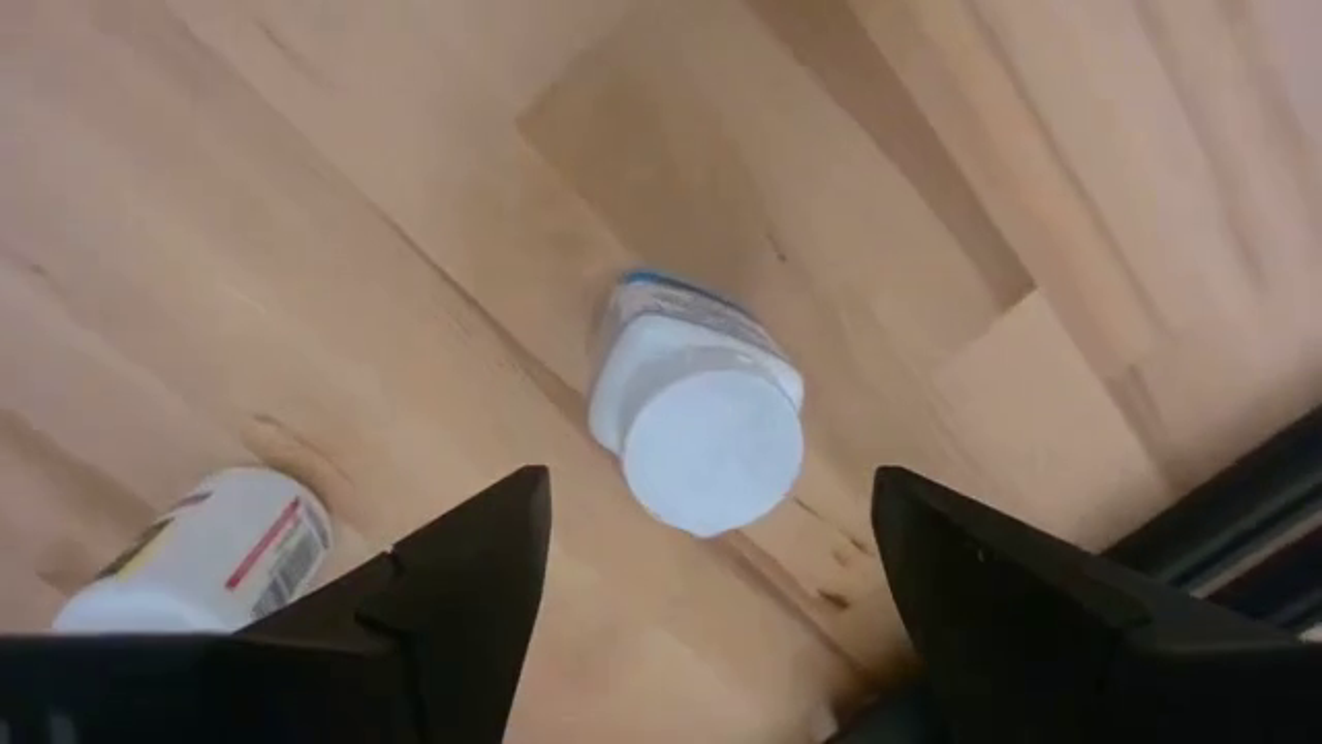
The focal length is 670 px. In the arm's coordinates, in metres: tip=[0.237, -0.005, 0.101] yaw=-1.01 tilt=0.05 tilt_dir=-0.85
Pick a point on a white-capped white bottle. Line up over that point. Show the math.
White-capped white bottle: pixel (695, 420)
Going straight down, the gripper lands at: (699, 418)
Error right in the image ≈ -0.001 m
Error up in the image ≈ -0.001 m
Image right, in the arm's axes = (cos(yaw), sin(yaw)) = (cos(-1.01), sin(-1.01)) = (0.532, -0.847)
Image up, in the arm's axes = (-sin(yaw), cos(yaw)) = (0.847, 0.532)
Move = error right × image right + error up × image up = -0.001 × (0.532, -0.847) + (-0.001) × (0.847, 0.532) = (-0.001, 0.000) m
Goal = tip + move = (0.237, -0.005) + (-0.001, 0.000) = (0.236, -0.005) m
Distance to move = √((-0.001)² + 0.000²) = 0.001 m
Lined up before the move (within 0.02 m)? 0.001 < 0.02, so yes
